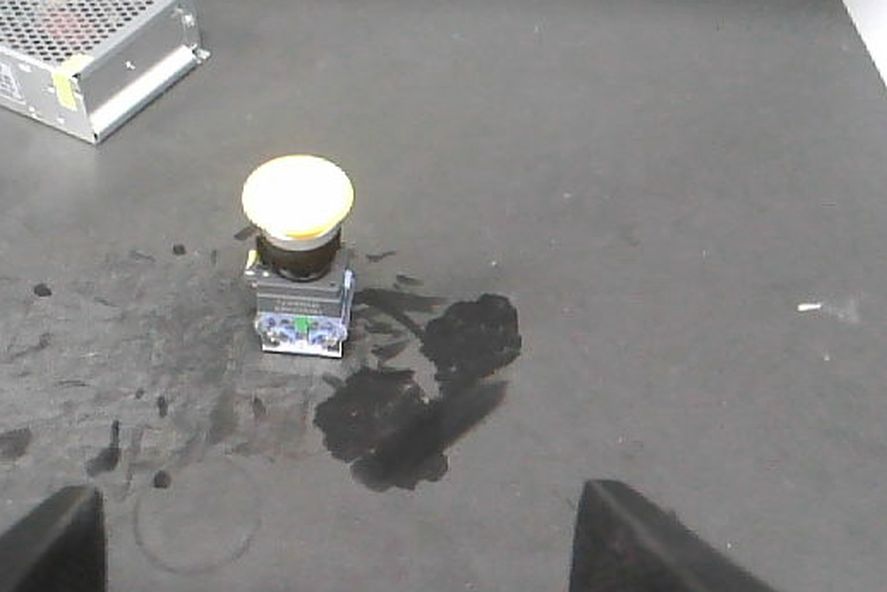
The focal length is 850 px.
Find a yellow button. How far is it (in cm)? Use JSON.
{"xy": [297, 196], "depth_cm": 29.5}
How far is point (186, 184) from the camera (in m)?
0.413
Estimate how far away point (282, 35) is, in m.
0.499
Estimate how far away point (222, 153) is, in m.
0.428
